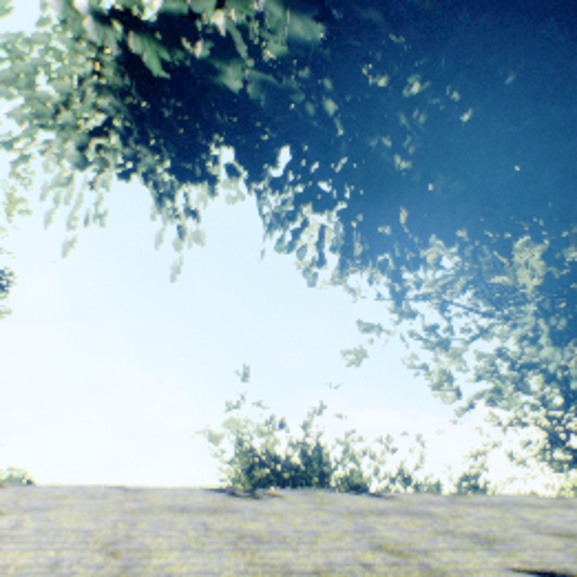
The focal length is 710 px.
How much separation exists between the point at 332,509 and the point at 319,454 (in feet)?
119

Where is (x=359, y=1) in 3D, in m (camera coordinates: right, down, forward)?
(0.75, -2.91, 7.18)

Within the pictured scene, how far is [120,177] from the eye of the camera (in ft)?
36.5

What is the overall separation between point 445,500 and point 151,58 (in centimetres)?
902

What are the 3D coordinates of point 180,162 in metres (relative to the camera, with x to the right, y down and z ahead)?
(-1.55, -1.85, 10.69)

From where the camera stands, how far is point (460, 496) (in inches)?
519

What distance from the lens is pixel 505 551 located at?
819 centimetres

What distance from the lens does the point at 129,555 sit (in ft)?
24.0

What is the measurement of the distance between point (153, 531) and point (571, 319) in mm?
7841

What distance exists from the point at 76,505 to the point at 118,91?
5.75 meters

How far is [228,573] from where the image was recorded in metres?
6.72

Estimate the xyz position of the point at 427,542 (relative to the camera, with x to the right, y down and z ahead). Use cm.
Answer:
(175, 314, 856)

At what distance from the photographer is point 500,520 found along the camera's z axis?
1049 cm

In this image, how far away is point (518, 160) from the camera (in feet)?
28.5

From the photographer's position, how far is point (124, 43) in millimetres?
9533

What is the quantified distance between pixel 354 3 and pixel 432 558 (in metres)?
5.99

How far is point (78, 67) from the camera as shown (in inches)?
365
